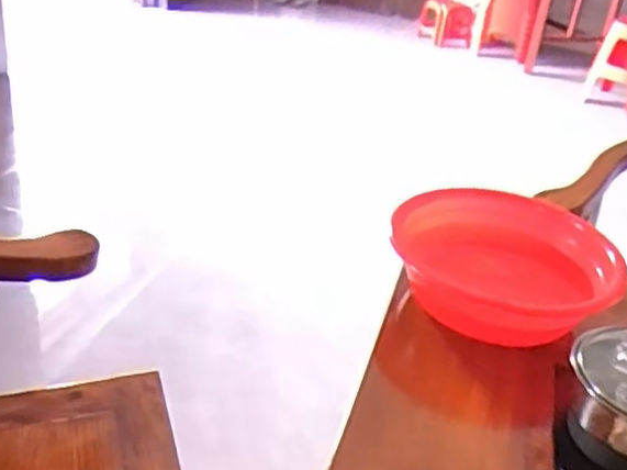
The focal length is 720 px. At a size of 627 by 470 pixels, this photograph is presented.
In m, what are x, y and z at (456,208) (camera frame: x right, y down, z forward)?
(0.210, -0.040, 1.060)

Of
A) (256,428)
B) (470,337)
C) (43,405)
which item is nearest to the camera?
(470,337)

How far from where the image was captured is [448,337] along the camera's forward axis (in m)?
0.947

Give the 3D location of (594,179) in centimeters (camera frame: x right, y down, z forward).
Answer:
(63.6, -12.5, 161.9)

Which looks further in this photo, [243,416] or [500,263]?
[243,416]

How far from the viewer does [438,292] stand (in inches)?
36.41

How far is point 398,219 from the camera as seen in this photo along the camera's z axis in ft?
3.391

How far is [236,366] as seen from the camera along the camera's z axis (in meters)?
1.782

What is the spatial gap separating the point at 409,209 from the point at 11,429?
0.704 meters

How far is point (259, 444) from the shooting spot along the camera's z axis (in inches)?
67.73

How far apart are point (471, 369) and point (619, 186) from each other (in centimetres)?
87.6

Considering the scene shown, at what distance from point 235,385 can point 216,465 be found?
0.188m

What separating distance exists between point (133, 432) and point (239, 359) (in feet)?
2.004

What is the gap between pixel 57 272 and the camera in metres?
1.107

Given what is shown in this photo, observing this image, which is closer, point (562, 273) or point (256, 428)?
point (562, 273)

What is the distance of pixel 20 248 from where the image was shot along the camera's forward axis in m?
1.106

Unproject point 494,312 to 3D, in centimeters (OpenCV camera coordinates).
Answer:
(22.1, 9.4, 87.8)

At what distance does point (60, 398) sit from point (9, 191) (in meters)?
1.641

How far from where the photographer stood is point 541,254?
40.53 inches

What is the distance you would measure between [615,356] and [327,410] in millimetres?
976

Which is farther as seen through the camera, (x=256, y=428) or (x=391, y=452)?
(x=256, y=428)

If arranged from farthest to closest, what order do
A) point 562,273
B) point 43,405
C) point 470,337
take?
1. point 43,405
2. point 562,273
3. point 470,337

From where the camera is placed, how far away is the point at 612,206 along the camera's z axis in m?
1.619
